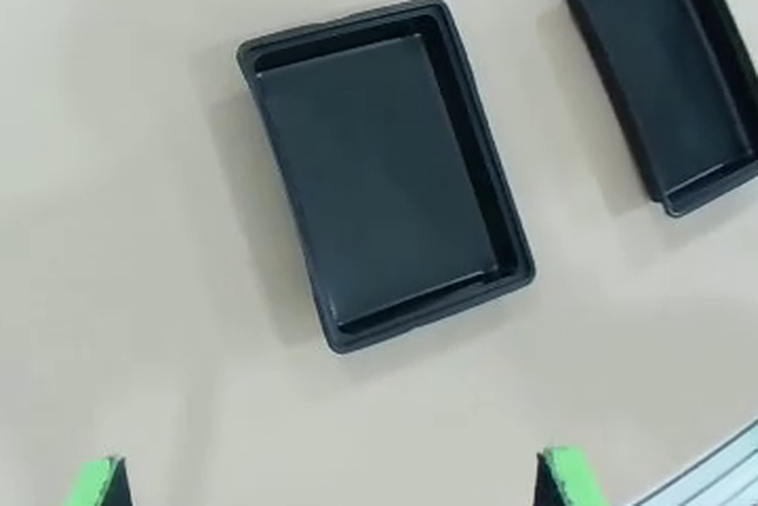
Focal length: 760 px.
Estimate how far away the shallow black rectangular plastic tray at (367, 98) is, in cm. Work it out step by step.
Actual span ≈ 18.8 cm
Opposite edges: (341, 21), (435, 319)
Apparent span = √((435 - 341)² + (319 - 21)²) = 312 px
Distance from the camera = focal length × actual span / apparent span = 760 × 18.8 / 312 = 45.8 cm
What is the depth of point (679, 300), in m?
0.52
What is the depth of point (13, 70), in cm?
42.9
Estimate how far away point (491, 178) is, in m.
0.46
